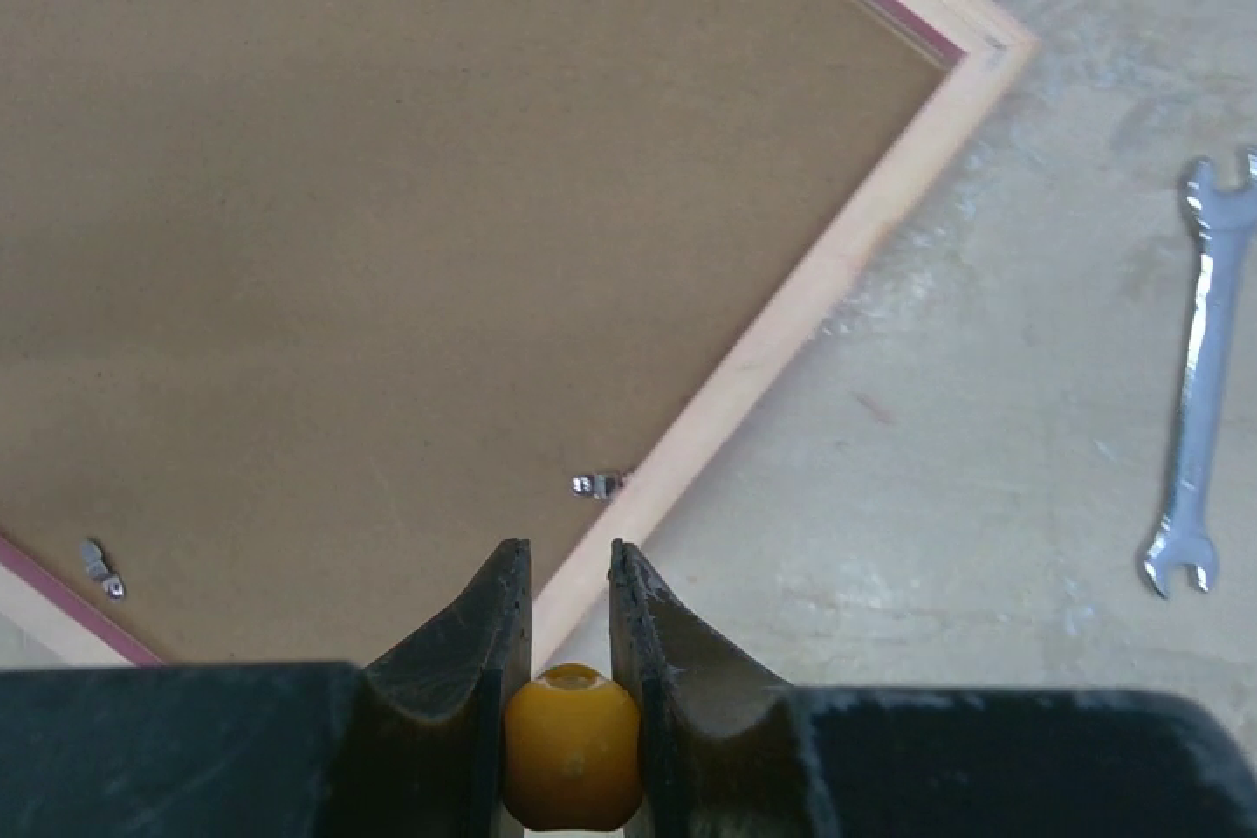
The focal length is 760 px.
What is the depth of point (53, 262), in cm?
24.6
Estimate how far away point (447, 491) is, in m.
0.245
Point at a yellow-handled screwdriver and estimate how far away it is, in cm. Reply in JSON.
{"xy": [571, 751], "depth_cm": 8.3}
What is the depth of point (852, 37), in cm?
21.9
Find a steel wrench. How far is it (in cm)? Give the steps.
Location: (1210, 367)
Opposite edges: (1189, 572), (1231, 189)
Span in pixels = √((1231 − 1189)² + (572 − 189)²) = 385 px
Physical span ≈ 11.8 cm
Depth = focal length × physical span ÷ span in pixels = 760 × 11.8 ÷ 385 = 23.3 cm
